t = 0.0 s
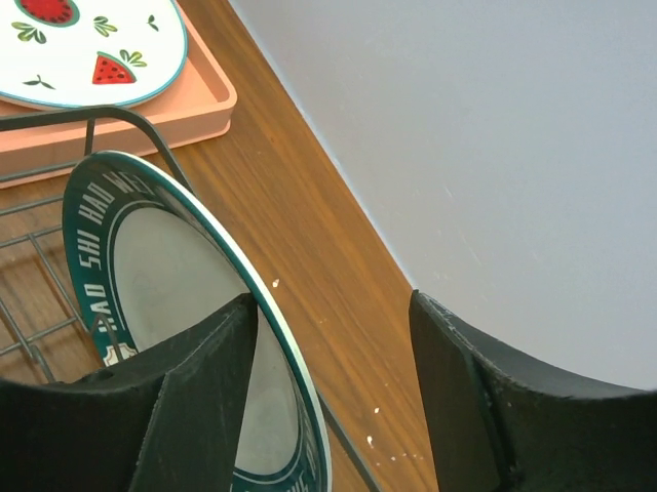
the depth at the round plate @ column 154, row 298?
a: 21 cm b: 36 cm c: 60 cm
a
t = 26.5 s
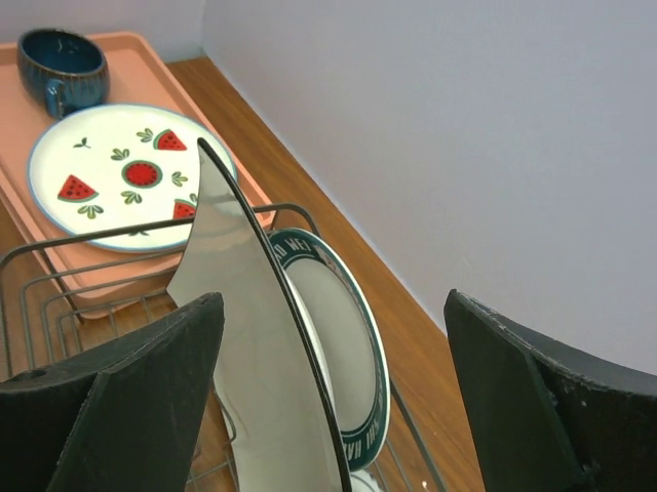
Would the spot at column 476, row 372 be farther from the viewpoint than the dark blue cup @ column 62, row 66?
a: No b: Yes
a
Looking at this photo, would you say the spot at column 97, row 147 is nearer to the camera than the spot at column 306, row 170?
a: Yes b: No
a
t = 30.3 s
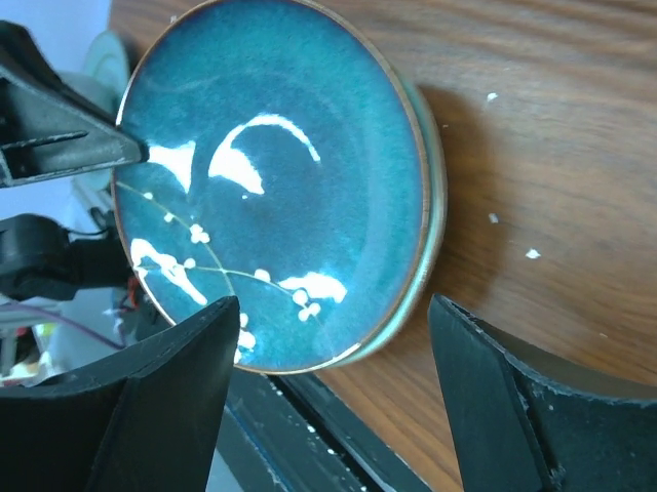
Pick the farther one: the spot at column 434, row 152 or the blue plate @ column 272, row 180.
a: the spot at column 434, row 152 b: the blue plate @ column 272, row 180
b
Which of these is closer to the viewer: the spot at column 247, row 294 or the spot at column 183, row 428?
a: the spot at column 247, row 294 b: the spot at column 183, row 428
b
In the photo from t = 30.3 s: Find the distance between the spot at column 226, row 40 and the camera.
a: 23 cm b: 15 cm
a
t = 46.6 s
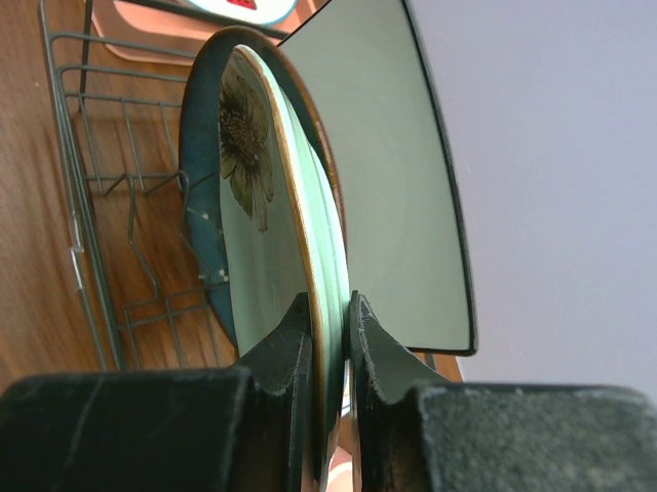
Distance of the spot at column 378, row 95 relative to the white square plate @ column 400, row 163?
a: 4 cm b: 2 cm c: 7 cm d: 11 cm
a
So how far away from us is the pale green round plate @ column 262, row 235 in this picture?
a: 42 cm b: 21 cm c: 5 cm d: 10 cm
b
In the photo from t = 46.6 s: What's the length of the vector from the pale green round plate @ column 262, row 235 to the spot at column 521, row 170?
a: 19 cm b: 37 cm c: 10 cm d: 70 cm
b
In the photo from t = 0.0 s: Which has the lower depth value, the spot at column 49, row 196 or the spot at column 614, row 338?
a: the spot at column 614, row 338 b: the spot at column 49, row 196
b
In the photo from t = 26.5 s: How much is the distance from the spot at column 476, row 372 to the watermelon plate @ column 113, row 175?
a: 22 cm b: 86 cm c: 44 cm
c
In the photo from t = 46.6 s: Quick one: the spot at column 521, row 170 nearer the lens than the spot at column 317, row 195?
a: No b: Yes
a
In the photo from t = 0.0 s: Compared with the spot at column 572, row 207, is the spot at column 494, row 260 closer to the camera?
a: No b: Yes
a
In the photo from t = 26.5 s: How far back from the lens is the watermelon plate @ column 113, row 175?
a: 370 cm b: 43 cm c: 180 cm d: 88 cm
b
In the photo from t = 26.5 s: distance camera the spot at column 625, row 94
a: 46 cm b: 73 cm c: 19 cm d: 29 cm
d
